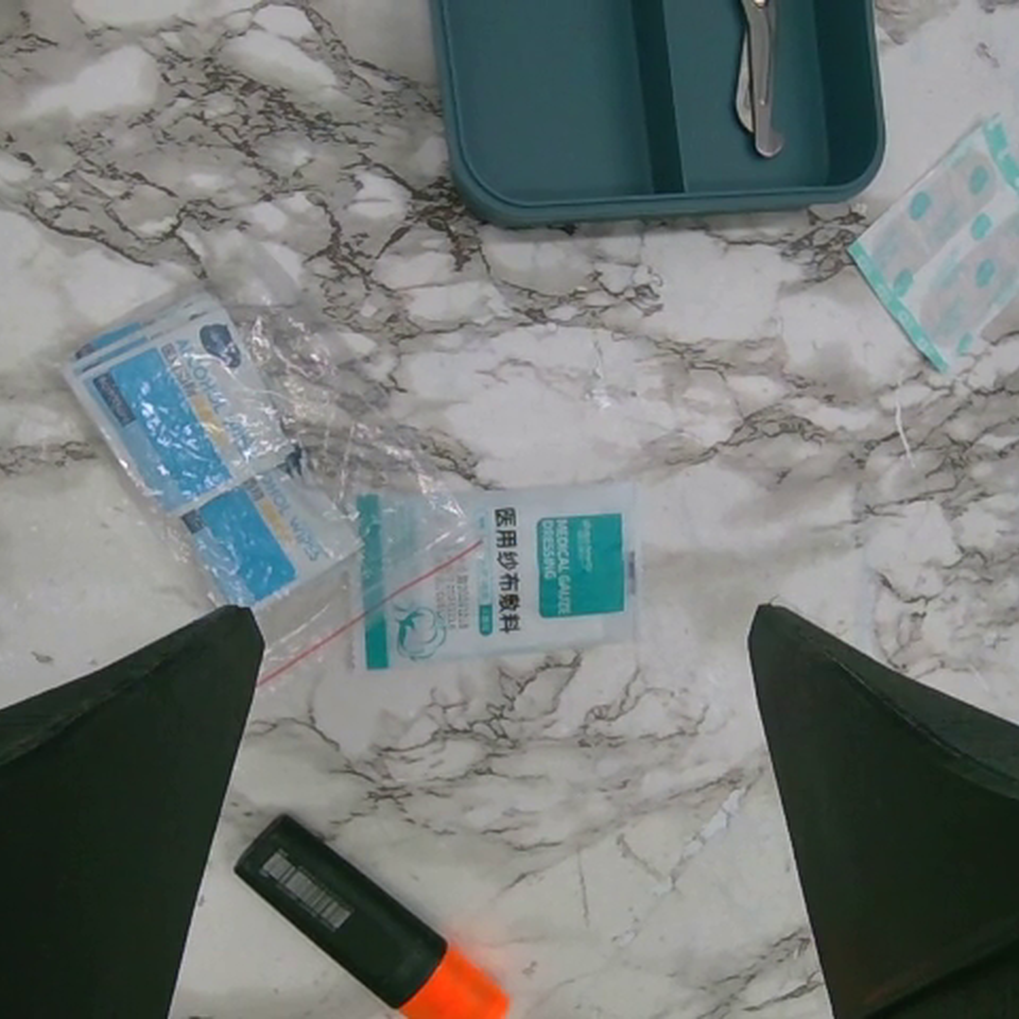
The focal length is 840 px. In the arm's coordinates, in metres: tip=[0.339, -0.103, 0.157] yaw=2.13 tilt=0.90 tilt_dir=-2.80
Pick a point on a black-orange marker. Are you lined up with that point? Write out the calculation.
Black-orange marker: pixel (315, 890)
Going straight down, the gripper lands at: (415, 575)
Offset right in the image ≈ -0.033 m
Offset up in the image ≈ -0.102 m
Image right, in the arm's axes = (cos(yaw), sin(yaw)) = (cos(2.13), sin(2.13)) = (-0.531, 0.848)
Image up, in the arm's axes = (-sin(yaw), cos(yaw)) = (-0.848, -0.531)
Move = offset right × image right + offset up × image up = -0.033 × (-0.531, 0.848) + (-0.102) × (-0.848, -0.531) = (0.104, 0.026) m
Target = tip + move = (0.339, -0.103) + (0.104, 0.026) = (0.443, -0.077) m
Length of the move = √(0.104² + 0.026²) = 0.107 m
Lined up (within 0.02 m)? 0.107 ≥ 0.02, so no
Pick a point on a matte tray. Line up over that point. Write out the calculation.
Matte tray: pixel (589, 107)
Going straight down, the gripper lands at: (415, 575)
Offset right in the image ≈ 0.061 m
Offset up in the image ≈ 0.165 m
Image right, in the arm's axes = (cos(yaw), sin(yaw)) = (cos(2.13), sin(2.13)) = (-0.531, 0.848)
Image up, in the arm's axes = (-sin(yaw), cos(yaw)) = (-0.848, -0.531)
Move = offset right × image right + offset up × image up = 0.061 × (-0.531, 0.848) + 0.165 × (-0.848, -0.531) = (-0.172, -0.036) m
Target = tip + move = (0.339, -0.103) + (-0.172, -0.036) = (0.167, -0.139) m
Length of the move = √((-0.172)² + (-0.036)²) = 0.176 m
Lined up before moving (within 0.02 m)? 0.176 ≥ 0.02, so no
